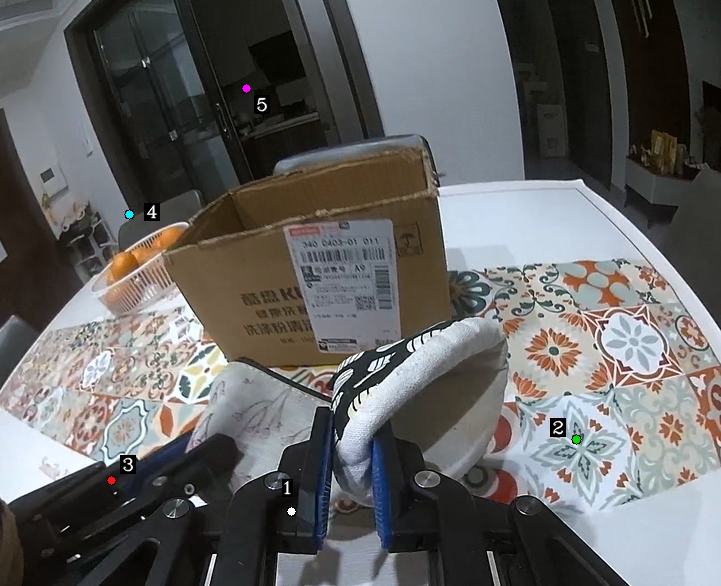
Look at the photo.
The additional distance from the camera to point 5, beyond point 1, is 3.06 meters.
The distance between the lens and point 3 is 0.11 meters.
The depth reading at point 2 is 0.19 meters.
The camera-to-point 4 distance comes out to 1.70 meters.
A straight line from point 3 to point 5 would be 4.05 meters long.
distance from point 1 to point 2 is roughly 0.22 meters
